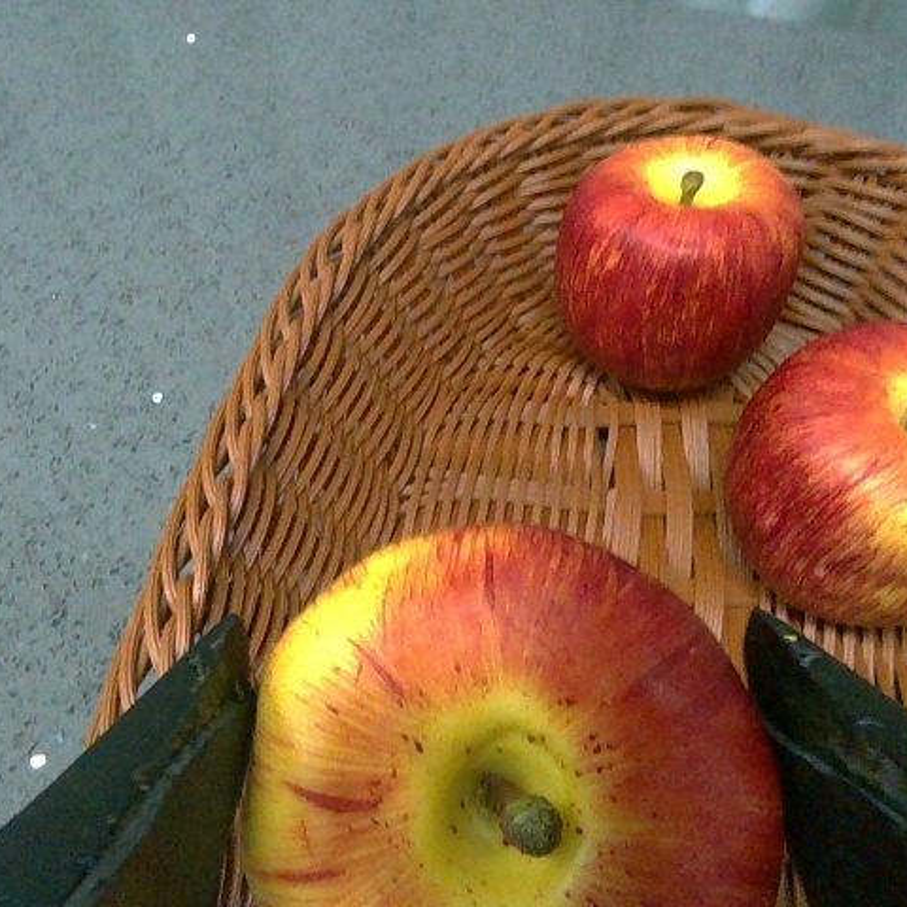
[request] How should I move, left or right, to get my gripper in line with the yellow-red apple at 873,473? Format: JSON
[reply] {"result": "right"}
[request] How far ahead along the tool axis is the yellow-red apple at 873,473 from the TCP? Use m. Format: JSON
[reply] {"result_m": 0.065}
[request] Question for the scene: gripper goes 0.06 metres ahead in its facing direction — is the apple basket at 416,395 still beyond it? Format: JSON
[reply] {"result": true}
